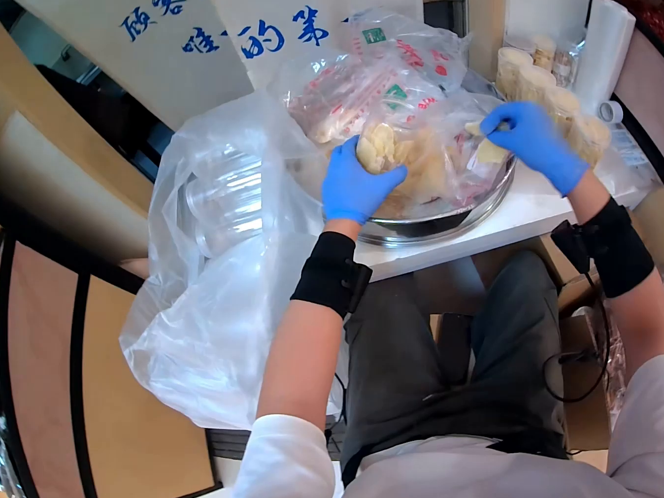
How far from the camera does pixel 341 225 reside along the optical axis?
38.1 centimetres

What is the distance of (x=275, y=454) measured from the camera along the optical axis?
219mm

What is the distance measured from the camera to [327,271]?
1.179 ft

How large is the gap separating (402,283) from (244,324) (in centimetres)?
31.1

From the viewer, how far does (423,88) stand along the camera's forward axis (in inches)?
23.44

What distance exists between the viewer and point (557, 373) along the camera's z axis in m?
0.384

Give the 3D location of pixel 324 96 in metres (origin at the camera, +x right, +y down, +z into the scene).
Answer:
(-0.019, -0.324, 0.585)

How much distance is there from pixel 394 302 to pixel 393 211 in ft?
0.533

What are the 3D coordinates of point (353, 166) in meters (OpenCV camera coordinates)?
(0.029, -0.114, 0.410)

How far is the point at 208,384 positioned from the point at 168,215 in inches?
11.24

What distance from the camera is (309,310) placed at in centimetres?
33.5

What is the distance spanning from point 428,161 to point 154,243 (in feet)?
1.605

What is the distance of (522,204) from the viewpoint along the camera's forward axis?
45.5 cm

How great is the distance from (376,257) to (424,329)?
0.170 meters

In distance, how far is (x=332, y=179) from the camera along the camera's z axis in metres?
0.421

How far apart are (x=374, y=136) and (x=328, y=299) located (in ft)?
0.754

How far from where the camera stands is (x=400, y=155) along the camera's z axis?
0.400 metres

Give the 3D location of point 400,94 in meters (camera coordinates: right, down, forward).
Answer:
(0.146, -0.338, 0.588)
